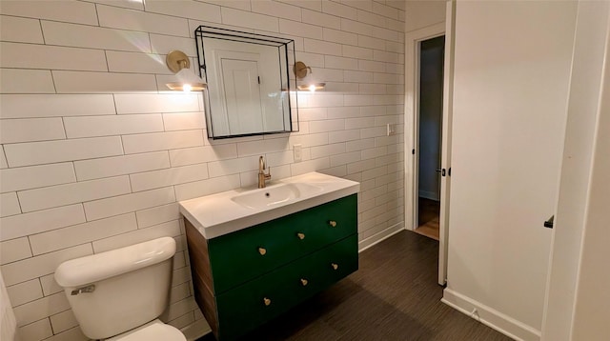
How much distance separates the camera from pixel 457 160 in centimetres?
185

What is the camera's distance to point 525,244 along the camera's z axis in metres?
1.62

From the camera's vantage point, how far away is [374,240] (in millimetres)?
2930

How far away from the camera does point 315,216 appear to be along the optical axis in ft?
5.67

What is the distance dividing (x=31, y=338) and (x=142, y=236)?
2.07 ft

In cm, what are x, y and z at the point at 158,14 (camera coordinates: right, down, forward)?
(-79, -84, 150)

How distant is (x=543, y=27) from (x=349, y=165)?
1.56m

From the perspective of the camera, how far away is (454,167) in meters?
1.89

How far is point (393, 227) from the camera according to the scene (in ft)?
10.2

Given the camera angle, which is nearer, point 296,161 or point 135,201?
point 135,201

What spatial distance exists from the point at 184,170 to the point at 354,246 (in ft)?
4.10

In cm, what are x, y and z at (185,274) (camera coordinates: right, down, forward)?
(-75, 65, 174)

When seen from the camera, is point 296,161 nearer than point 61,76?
No

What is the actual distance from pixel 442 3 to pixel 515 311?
250 cm

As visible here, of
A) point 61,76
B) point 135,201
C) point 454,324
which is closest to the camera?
point 61,76

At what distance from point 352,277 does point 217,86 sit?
1868 millimetres

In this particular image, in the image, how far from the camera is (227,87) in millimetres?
1783

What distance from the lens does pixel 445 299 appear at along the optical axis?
2066mm

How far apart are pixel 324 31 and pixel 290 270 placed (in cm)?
183

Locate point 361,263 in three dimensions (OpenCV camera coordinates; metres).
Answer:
(0.54, 0.88, 2.63)

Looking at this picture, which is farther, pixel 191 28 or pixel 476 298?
pixel 476 298

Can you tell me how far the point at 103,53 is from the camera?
54.2 inches

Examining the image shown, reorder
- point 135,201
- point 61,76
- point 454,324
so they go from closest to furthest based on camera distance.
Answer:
point 61,76 < point 135,201 < point 454,324
